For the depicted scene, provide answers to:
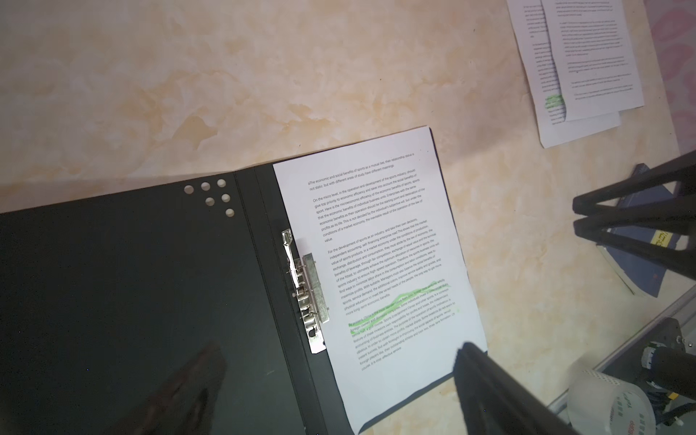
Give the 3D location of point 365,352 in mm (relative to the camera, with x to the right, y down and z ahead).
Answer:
(31, 149, 288)

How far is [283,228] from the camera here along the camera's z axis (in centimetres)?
26.8

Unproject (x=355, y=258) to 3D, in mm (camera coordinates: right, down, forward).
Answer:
(19, 45, 289)

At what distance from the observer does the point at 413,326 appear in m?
0.307

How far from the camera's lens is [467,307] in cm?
32.9

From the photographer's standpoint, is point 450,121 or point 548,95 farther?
point 548,95

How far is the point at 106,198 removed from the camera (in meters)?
0.225

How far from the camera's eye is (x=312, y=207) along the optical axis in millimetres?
278

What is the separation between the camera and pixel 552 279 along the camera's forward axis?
1.241 feet

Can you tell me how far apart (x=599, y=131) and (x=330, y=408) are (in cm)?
59.3

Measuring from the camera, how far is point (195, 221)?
244 millimetres

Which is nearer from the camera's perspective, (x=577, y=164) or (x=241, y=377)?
(x=241, y=377)

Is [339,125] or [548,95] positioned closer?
[339,125]

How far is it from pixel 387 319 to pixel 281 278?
13.7 cm

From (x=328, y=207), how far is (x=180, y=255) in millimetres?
156

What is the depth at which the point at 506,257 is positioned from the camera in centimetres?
35.5

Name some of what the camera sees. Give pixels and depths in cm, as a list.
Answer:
- metal clip [307, 297]: 26.8 cm

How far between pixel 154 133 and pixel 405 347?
35.5 centimetres
